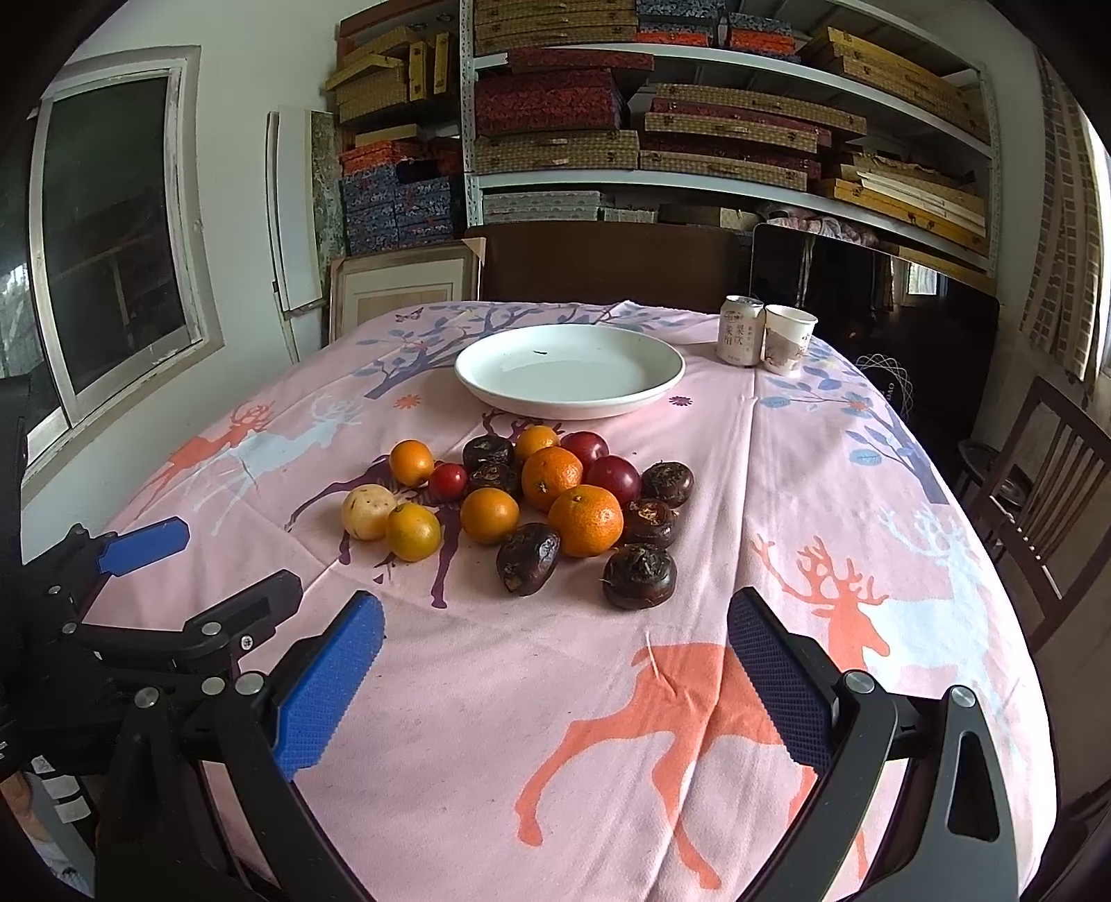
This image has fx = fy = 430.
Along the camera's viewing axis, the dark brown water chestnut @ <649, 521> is 11 in out.
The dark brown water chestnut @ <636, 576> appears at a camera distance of 9 in.
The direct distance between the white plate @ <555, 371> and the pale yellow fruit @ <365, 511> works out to 12 in.
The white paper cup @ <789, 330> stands 3 in high.
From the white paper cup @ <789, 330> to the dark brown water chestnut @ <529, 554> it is 18 in.
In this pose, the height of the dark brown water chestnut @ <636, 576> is 1 in.
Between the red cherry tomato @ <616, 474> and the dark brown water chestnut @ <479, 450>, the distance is 5 in.
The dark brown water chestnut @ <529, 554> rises 1 in from the table.
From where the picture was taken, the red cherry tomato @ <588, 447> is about 13 in away.
